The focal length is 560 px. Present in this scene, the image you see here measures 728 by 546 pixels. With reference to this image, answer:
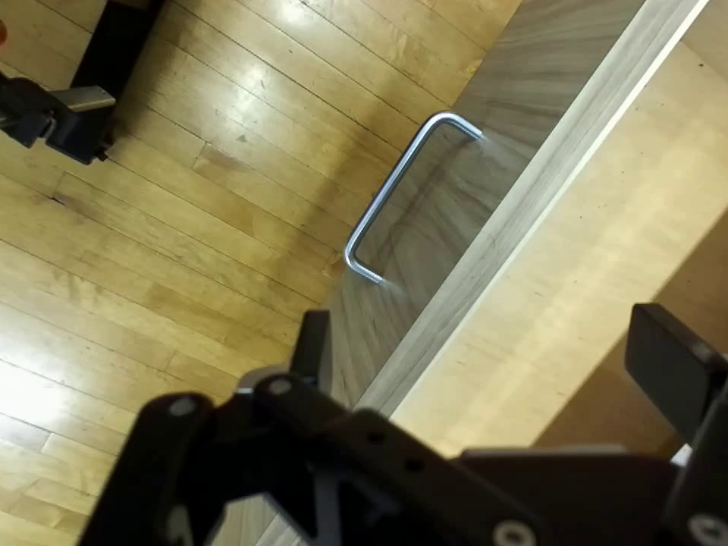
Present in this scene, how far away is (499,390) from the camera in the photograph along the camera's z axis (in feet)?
1.36

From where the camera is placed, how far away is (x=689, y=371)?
0.424 feet

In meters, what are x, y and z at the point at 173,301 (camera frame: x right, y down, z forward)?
(-0.373, 0.056, 1.097)

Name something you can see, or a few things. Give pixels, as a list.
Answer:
- metal handle (390, 189)

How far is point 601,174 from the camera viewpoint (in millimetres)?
362

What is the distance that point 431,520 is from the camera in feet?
0.24

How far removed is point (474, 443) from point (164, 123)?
2.610ft

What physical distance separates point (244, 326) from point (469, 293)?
0.94m

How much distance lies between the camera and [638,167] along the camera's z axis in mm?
363

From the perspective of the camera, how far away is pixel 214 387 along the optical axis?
3.900 ft

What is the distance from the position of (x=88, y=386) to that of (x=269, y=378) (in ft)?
3.87

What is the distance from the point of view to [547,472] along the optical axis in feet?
0.30

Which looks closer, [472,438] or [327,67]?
[472,438]

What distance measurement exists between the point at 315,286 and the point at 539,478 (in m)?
1.04

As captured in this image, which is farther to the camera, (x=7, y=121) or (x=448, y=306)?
(x=7, y=121)

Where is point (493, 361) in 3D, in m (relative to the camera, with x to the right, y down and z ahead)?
(0.094, 0.065, 0.404)

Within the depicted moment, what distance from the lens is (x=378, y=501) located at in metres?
0.08

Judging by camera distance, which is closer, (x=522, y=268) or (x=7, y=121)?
(x=7, y=121)
